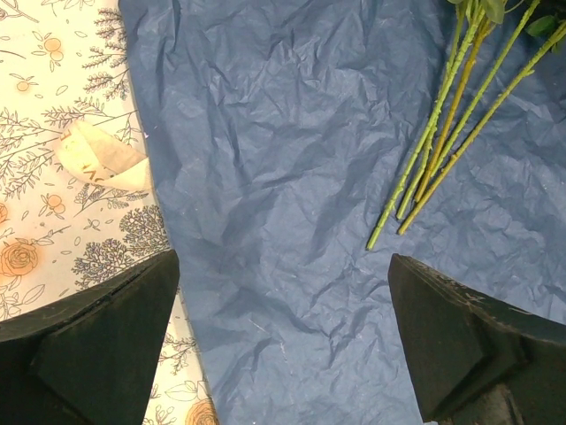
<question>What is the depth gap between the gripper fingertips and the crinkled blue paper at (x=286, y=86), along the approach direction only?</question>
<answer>0.225 m</answer>
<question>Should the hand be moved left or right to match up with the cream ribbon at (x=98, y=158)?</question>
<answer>Left</answer>
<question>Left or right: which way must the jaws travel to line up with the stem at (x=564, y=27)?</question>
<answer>Right</answer>
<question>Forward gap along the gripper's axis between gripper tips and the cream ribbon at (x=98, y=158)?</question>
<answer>0.152 m</answer>
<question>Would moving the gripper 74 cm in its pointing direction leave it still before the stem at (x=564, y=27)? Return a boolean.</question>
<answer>False</answer>
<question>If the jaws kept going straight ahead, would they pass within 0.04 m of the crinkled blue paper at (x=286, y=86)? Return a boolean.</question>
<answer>False</answer>
